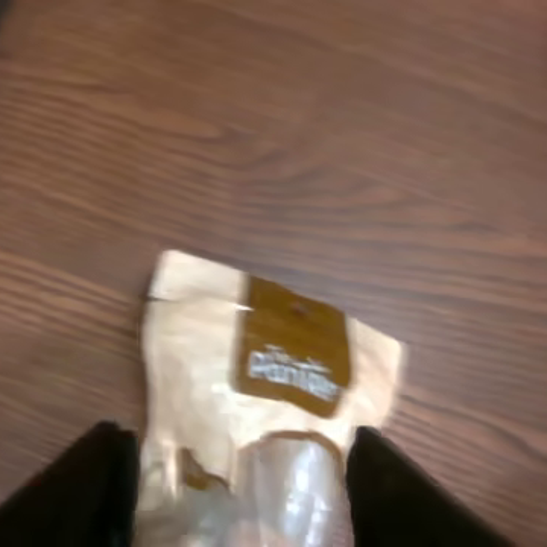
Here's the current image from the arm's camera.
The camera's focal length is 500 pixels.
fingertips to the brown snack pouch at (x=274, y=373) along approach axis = 11.7 centimeters
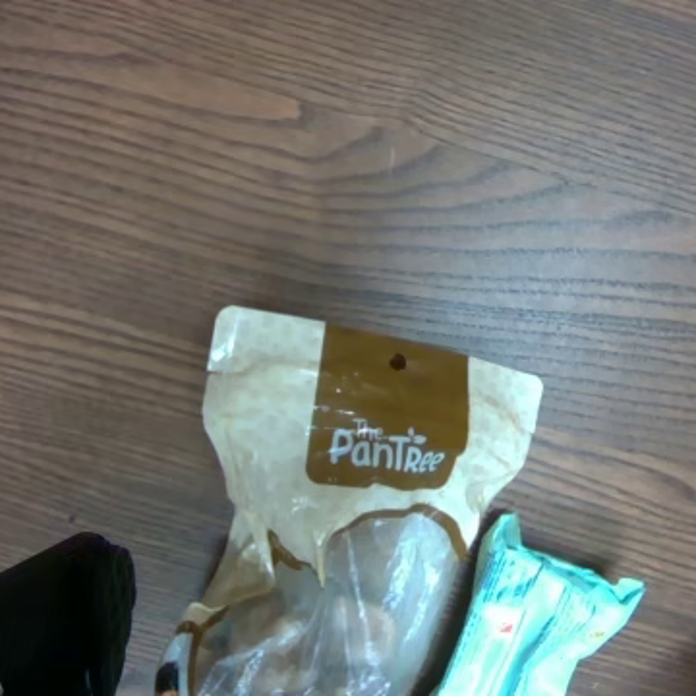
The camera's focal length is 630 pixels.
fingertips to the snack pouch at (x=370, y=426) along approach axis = 14.2 centimeters
